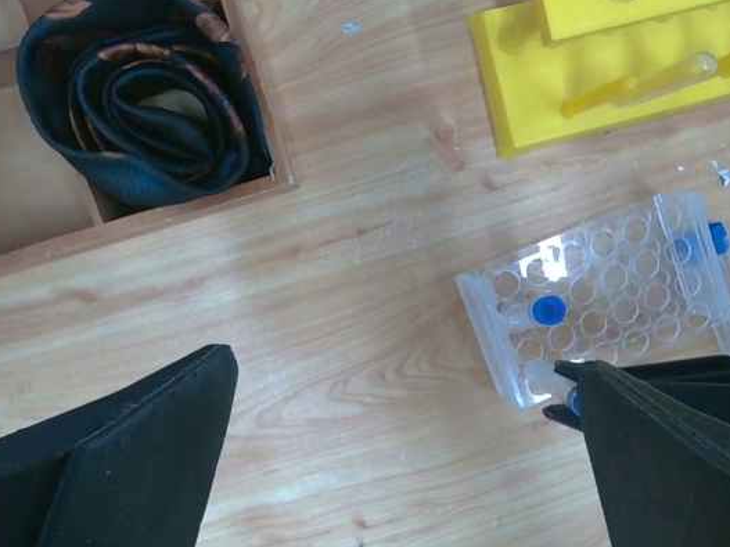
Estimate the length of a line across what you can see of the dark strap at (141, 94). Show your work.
Actual size ≈ 8.5 cm
Edge pixels: (38, 129), (242, 61)
Apparent size = √((242 - 38)² + (129 - 61)²) = 215 px
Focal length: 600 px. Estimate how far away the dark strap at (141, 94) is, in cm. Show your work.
Distance = focal length · actual size / apparent size = 600 · 8.5 / 215 = 23.7 cm
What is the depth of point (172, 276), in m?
0.317
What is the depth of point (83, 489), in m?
0.083
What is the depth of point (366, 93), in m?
0.320
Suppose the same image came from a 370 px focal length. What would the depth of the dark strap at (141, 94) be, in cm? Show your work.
Distance = focal length · actual size / apparent size = 370 · 8.5 / 215 = 14.6 cm
